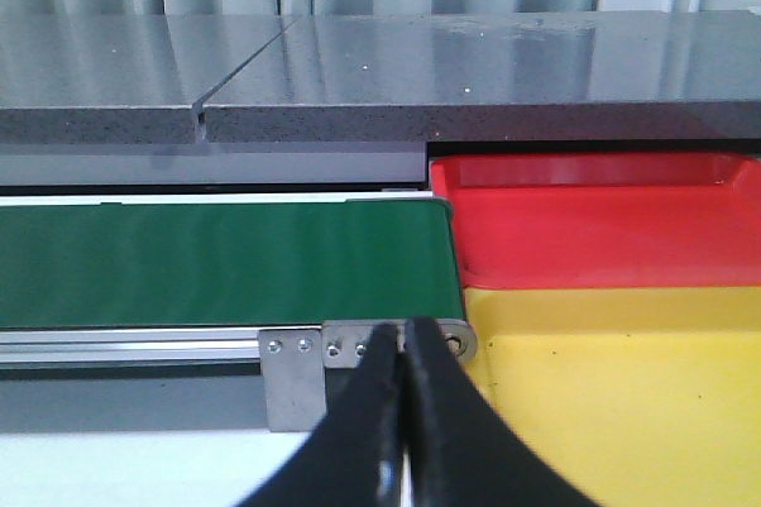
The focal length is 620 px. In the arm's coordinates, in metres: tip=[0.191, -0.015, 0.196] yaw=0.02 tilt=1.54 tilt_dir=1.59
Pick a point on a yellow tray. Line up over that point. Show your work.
Yellow tray: pixel (664, 397)
Where the gripper would land: below the image
Gap right in the image ≈ 0.137 m
Gap up in the image ≈ 0.199 m
Image right, in the arm's axes = (cos(yaw), sin(yaw)) = (cos(0.02), sin(0.02)) = (1.000, 0.020)
Image up, in the arm's axes = (-sin(yaw), cos(yaw)) = (-0.020, 1.000)
Move = gap right * image right + gap up * image up = 0.137 * (1.000, 0.020) + 0.199 * (-0.020, 1.000) = (0.133, 0.202) m
New position = tip + move = (0.191, -0.015) + (0.133, 0.202) = (0.324, 0.187) m
Distance to move = sqrt(0.133^2 + 0.202^2) = 0.242 m
Lined up to begin with (within 0.02 m)? 0.242 >= 0.02, so no
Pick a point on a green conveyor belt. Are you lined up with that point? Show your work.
Green conveyor belt: pixel (105, 264)
Where the gripper would land: below the image
Gap right in the image ≈ -0.193 m
Gap up in the image ≈ 0.244 m
Image right, in the arm's axes = (cos(yaw), sin(yaw)) = (cos(0.02), sin(0.02)) = (1.000, 0.020)
Image up, in the arm's axes = (-sin(yaw), cos(yaw)) = (-0.020, 1.000)
Move = gap right * image right + gap up * image up = -0.193 * (1.000, 0.020) + 0.244 * (-0.020, 1.000) = (-0.198, 0.240) m
New position = tip + move = (0.191, -0.015) + (-0.198, 0.240) = (-0.007, 0.225) m
Distance to move = sqrt((-0.198)^2 + 0.240^2) = 0.311 m
Lined up (within 0.02 m)? 0.311 >= 0.02, so no
